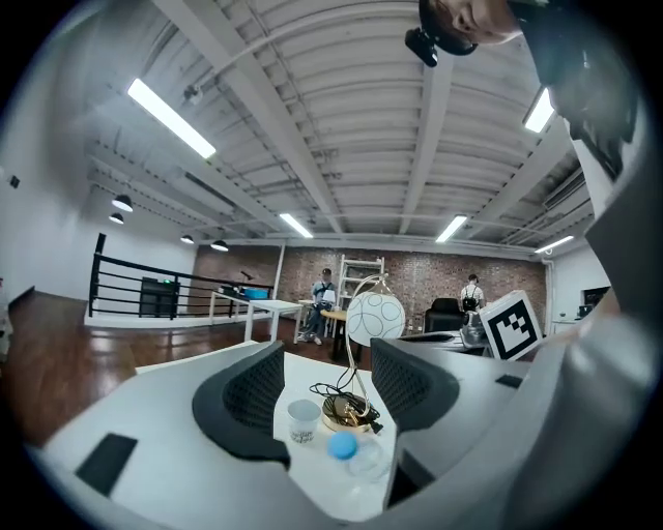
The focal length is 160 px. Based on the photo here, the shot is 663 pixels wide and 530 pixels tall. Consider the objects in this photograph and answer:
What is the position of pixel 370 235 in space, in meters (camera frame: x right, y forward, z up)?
(1.060, 3.762, 0.641)

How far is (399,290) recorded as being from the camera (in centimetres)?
383.2

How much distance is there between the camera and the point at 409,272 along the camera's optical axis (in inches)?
151.26

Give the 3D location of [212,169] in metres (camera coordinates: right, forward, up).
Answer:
(-2.079, 2.227, 1.679)

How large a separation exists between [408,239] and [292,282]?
3.52m

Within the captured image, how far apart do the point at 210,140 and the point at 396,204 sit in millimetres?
3460

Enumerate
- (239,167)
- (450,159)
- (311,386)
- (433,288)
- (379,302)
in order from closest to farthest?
1. (379,302)
2. (311,386)
3. (450,159)
4. (239,167)
5. (433,288)

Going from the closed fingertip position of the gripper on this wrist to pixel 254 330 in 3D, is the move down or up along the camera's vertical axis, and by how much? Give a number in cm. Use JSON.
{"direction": "down", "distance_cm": 144.7}

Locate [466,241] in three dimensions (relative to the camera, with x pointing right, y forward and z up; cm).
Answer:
(345.0, 311.6, 48.8)

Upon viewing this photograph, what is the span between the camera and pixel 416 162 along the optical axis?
64.45 inches

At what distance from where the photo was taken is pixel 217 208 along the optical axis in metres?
3.22

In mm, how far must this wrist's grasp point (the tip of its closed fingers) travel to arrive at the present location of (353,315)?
220

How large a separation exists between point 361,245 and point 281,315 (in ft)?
10.50

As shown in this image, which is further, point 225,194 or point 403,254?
point 403,254

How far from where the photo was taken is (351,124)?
4.860ft

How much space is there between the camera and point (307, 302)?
371.4cm

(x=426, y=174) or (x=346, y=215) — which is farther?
(x=346, y=215)

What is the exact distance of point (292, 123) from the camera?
1.45 metres

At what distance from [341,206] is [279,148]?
204.1 cm

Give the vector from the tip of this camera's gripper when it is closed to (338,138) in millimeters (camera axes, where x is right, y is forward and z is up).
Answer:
(131, 1590, 1634)

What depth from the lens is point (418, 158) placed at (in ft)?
5.14

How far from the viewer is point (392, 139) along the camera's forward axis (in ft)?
5.16

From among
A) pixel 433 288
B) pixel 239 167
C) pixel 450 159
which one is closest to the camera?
pixel 450 159

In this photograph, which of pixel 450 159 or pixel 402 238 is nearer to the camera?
pixel 450 159

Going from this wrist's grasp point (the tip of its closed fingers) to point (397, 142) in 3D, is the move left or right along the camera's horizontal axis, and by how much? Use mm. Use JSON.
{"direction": "right", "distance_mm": 874}

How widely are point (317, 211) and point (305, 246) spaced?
1407 millimetres

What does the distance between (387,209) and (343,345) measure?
2.94 meters
